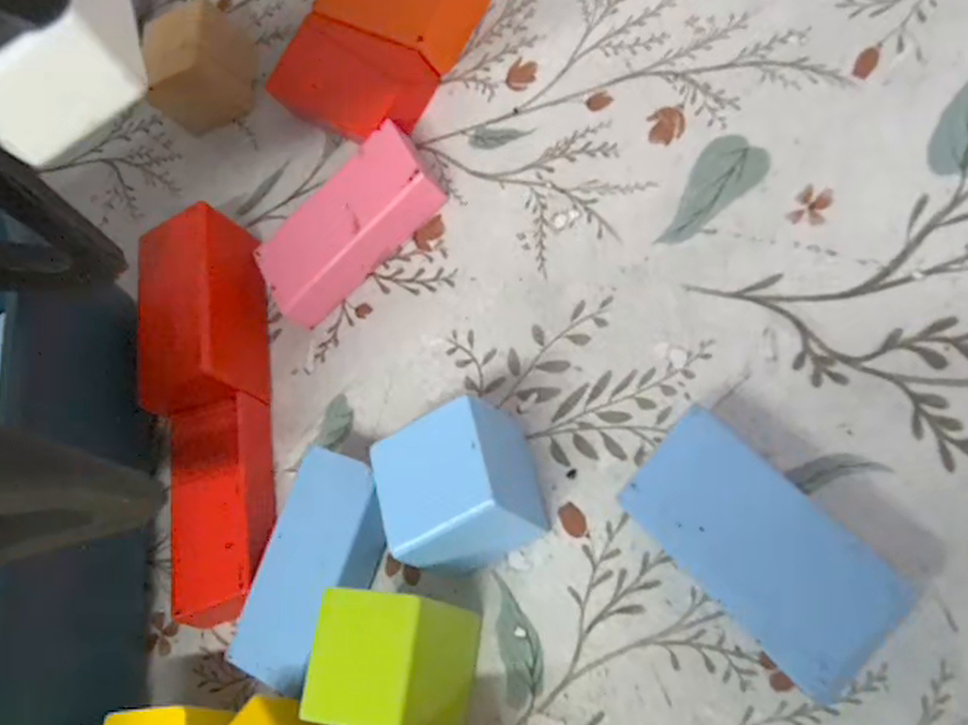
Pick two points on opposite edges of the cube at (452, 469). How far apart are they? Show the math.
Physical size ≈ 3.9 cm
Endpoints: (438, 408), (476, 568)
Apparent size = √((476 − 438)² + (568 − 408)²) = 164 px
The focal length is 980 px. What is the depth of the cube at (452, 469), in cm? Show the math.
Depth = focal length × physical size ÷ apparent size = 980 × 3.9 ÷ 164 = 23.3 cm
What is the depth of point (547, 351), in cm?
26.8
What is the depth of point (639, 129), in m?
0.275
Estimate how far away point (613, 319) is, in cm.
26.0
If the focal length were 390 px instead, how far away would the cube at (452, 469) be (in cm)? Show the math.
Depth = focal length × physical size ÷ apparent size = 390 × 3.9 ÷ 164 = 9.3 cm
